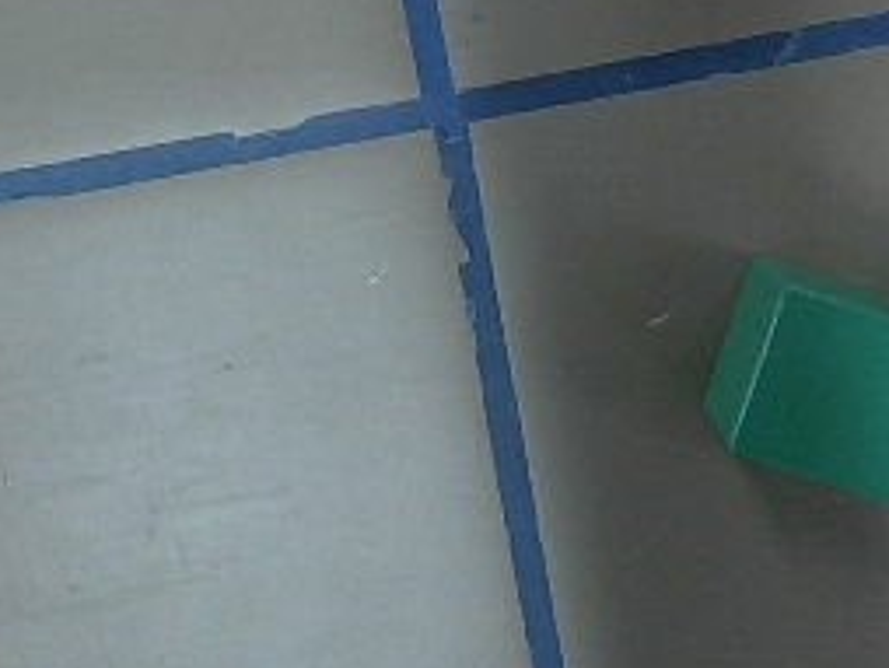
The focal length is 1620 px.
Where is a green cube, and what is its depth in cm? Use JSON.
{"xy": [831, 375], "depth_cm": 43.6}
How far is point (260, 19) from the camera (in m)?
0.478
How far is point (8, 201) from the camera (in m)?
0.483
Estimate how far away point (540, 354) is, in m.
0.487
